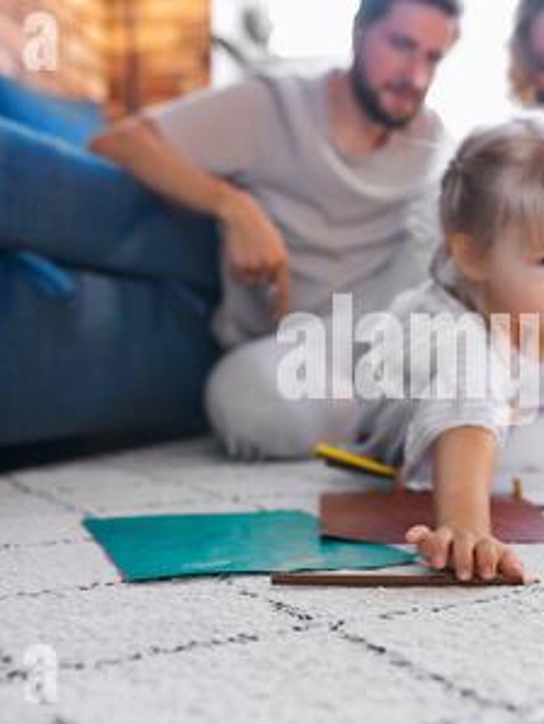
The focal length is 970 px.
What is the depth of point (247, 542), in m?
0.775
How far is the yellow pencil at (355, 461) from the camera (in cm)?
108.3
